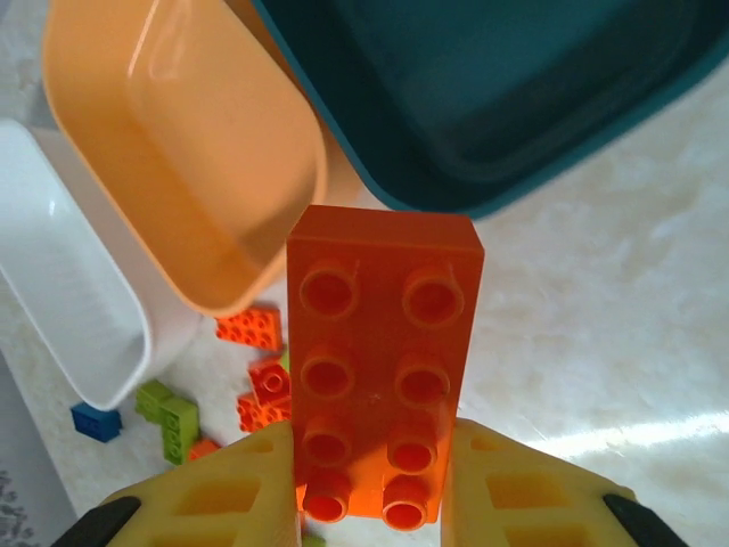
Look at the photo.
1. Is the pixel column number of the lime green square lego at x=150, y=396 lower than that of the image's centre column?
Yes.
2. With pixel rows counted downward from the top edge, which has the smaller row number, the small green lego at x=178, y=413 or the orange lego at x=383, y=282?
The orange lego.
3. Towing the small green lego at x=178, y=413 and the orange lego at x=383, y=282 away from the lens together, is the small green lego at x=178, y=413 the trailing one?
No.
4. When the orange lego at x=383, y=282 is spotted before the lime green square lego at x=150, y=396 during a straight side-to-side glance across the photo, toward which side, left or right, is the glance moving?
Left.
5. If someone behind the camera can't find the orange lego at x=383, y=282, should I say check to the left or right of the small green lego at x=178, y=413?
Right.
